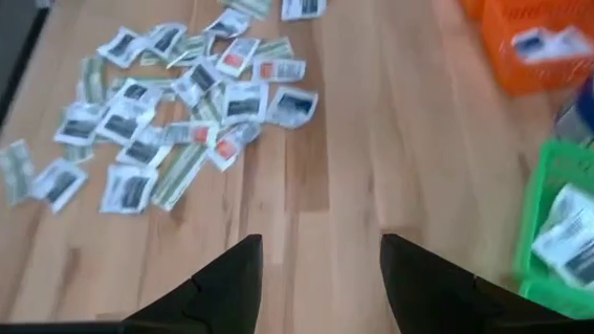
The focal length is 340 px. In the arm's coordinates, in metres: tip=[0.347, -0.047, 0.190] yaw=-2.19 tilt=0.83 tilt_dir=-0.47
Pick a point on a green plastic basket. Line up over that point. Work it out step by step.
Green plastic basket: at (587, 168)
Spot straight below the gripper: (342, 312)
Offset right in the image ~ 0.199 m
Offset up in the image ~ 0.100 m
Image right, in the arm's axes = (cos(yaw), sin(yaw)) = (cos(-2.19), sin(-2.19)) = (-0.580, -0.814)
Image up, in the arm's axes = (-sin(yaw), cos(yaw)) = (0.814, -0.580)
Move = offset right * image right + offset up * image up = 0.199 * (-0.580, -0.814) + 0.100 * (0.814, -0.580) = (-0.034, -0.220) m
New position = tip + move = (0.347, -0.047) + (-0.034, -0.220) = (0.313, -0.267) m
Distance to move = sqrt((-0.034)**2 + (-0.220)**2) = 0.223 m
Lined up before moving (within 0.02 m)? 0.223 >= 0.02, so no
